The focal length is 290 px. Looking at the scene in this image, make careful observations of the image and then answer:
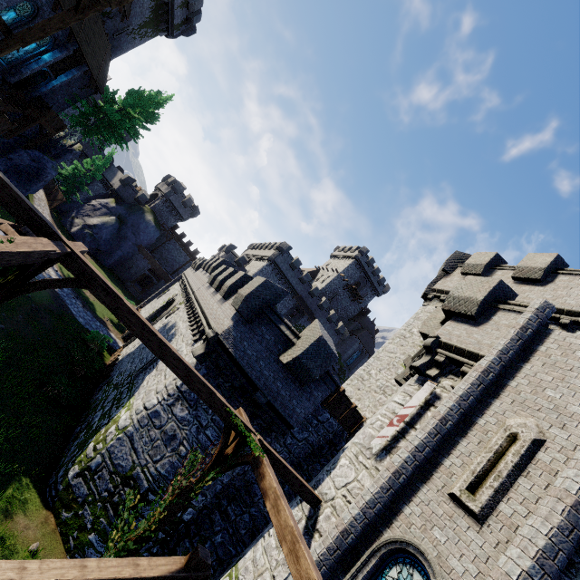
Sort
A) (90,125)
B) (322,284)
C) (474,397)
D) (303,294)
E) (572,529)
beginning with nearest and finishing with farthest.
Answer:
1. (572,529)
2. (474,397)
3. (90,125)
4. (303,294)
5. (322,284)

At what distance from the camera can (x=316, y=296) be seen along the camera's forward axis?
50.2 metres

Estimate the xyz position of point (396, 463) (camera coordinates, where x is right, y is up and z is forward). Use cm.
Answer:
(289, -472, 788)

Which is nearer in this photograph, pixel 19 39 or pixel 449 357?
pixel 449 357

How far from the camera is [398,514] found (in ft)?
24.3

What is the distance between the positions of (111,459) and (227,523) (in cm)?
521

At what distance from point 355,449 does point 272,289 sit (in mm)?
6729

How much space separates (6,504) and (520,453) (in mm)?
15290

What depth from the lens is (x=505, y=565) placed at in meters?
5.39

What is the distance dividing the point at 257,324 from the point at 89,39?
95.3ft

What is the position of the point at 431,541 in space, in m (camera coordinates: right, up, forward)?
(3.24, -5.74, 6.62)

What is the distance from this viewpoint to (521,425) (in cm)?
729

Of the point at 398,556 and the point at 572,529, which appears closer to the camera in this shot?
the point at 572,529

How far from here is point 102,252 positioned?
4253cm

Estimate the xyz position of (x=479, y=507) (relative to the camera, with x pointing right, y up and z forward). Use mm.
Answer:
(4250, -4879, 6492)

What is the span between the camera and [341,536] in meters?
7.29

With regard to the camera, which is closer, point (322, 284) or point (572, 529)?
point (572, 529)

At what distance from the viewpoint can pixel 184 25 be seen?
111 feet

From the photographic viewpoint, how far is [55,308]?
21.4 meters

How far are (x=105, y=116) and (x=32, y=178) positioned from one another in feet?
30.4

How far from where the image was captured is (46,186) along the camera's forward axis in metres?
38.4

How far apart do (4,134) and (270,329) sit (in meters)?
26.6

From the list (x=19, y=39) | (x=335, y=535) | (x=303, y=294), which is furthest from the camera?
(x=303, y=294)
